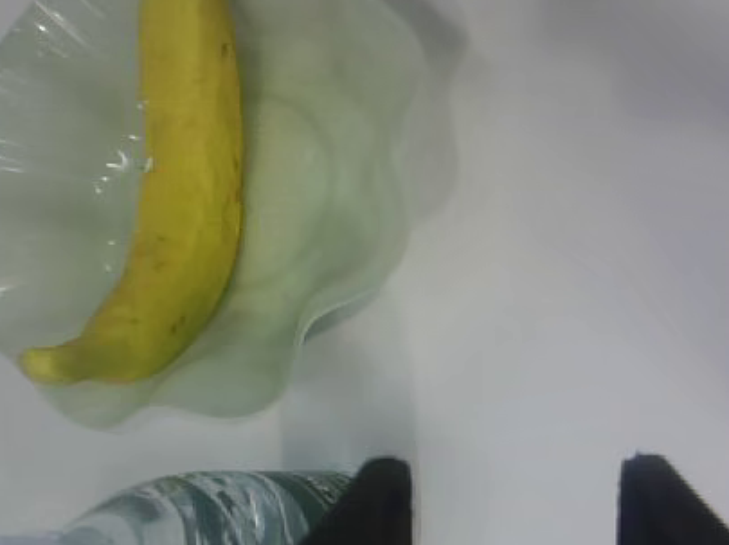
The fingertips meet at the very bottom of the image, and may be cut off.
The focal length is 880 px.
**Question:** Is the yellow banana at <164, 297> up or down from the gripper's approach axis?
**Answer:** Down.

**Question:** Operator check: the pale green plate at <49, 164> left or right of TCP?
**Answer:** Left.

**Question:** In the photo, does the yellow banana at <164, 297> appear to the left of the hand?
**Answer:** Yep.

